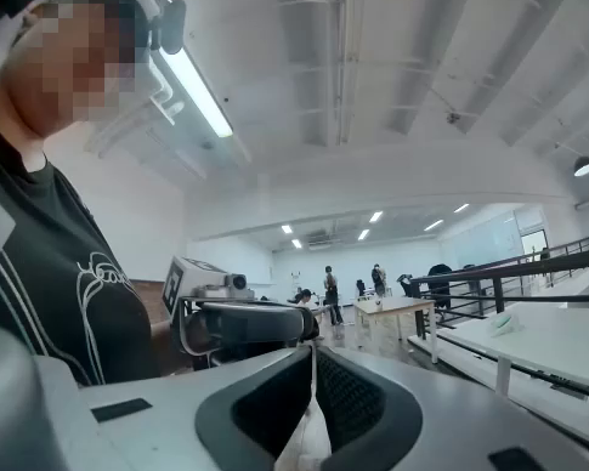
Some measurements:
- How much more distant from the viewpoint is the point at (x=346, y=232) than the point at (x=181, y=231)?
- 2.18 metres
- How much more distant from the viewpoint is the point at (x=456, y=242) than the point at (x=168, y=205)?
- 1.60 metres
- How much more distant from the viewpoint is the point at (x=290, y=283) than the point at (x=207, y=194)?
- 2.10 metres
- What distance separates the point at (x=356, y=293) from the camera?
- 5.00 metres
